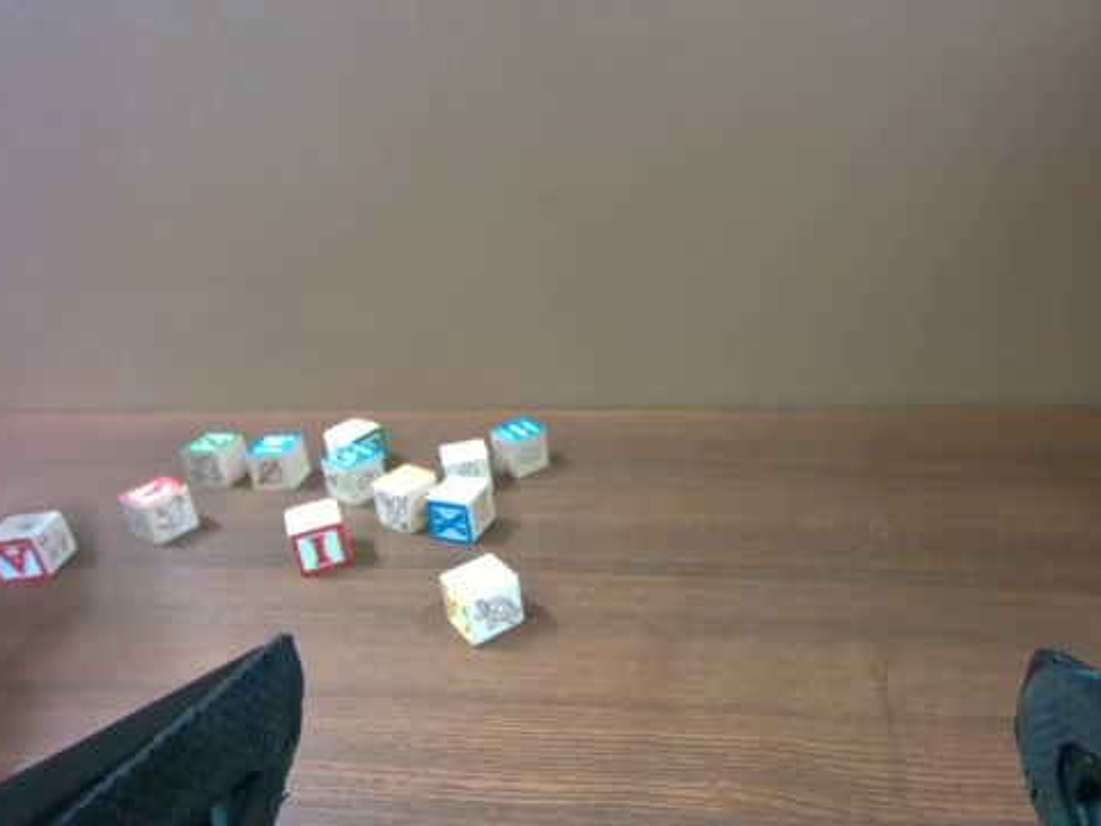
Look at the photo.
[request] To crop this photo so the green-faced cube @ x=216, y=466 stays in but the cream cube @ x=400, y=492 is cut off, which side should I trim from, left or right?
[reply] right
[request] To put the cream cube @ x=400, y=492 on the opposite side of the green-faced cube @ x=216, y=466 in the camera's view, should it be moved right or left?
[reply] left
